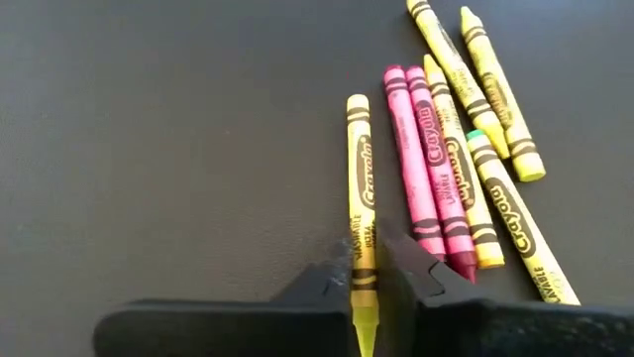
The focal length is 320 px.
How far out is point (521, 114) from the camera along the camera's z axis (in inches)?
4.88

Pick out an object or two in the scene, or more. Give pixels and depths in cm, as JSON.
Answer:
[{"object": "single yellow crayon", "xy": [361, 170], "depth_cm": 11.0}]

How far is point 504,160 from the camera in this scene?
0.386 ft

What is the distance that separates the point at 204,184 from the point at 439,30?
0.113 m

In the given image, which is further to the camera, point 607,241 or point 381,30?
point 381,30

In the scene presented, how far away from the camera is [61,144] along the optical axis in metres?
0.110

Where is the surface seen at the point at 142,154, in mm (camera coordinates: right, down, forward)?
(-61, -10, 109)

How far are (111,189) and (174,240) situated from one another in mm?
28

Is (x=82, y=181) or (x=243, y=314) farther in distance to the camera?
(x=82, y=181)

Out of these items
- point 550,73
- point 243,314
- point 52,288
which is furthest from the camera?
point 550,73

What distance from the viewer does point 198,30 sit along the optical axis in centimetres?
13.1

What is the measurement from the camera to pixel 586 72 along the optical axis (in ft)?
0.423

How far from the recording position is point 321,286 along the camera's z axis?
7.0 centimetres

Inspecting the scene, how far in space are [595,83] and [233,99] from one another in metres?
0.143

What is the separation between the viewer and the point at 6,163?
0.107m

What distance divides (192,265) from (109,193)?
37 mm

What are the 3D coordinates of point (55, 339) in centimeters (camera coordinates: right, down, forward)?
(-7.5, 4.5, 9.0)

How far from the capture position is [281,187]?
108 mm
